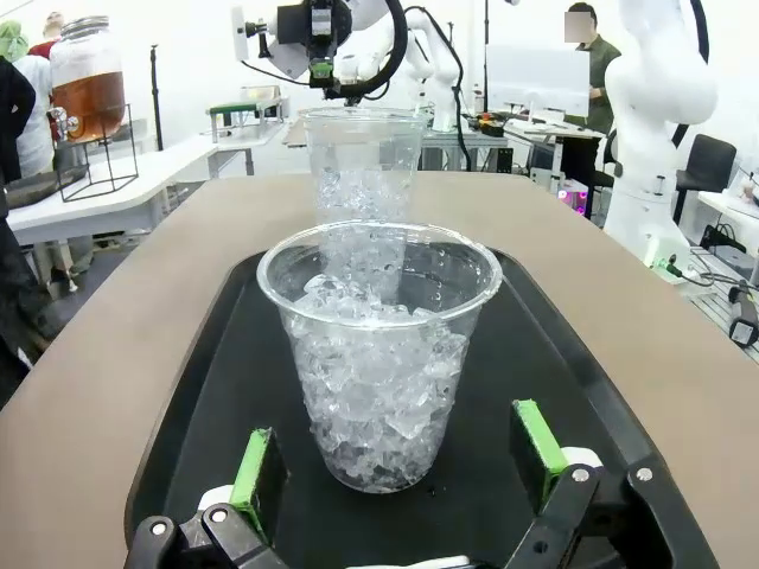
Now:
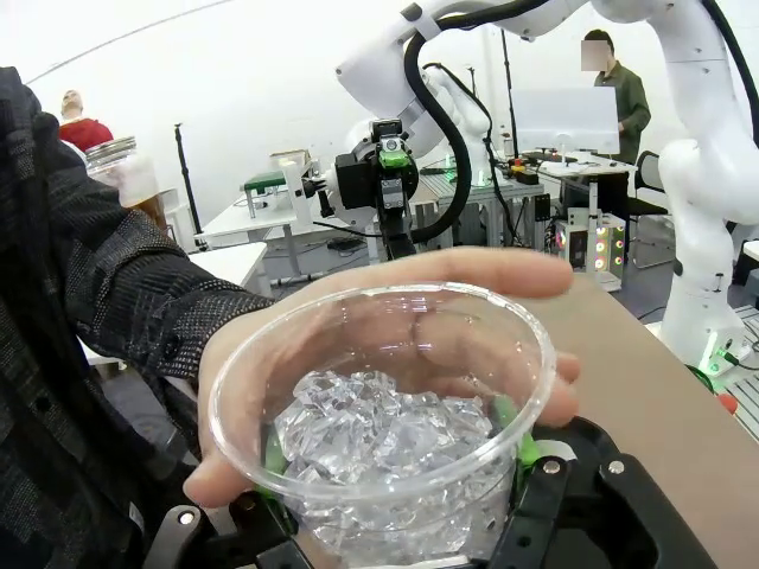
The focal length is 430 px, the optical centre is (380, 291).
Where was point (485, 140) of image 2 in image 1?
[454, 88]
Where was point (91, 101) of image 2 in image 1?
hidden
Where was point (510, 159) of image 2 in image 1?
[479, 115]
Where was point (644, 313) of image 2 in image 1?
hidden
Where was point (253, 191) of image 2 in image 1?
[219, 117]
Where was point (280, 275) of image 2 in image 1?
hidden
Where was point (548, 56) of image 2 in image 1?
[531, 24]
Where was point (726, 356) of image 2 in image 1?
[670, 268]
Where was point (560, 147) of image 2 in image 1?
[528, 104]
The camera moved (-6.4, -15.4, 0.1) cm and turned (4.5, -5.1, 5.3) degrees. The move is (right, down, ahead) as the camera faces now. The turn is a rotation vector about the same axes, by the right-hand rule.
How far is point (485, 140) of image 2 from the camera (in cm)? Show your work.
Same point in image 1: (454, 88)
Lens distortion: too large to triangulate
Depth ≈ 208.8 cm
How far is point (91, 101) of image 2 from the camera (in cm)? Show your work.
Same point in image 1: hidden, so can't triangulate
Depth ≈ 302.6 cm
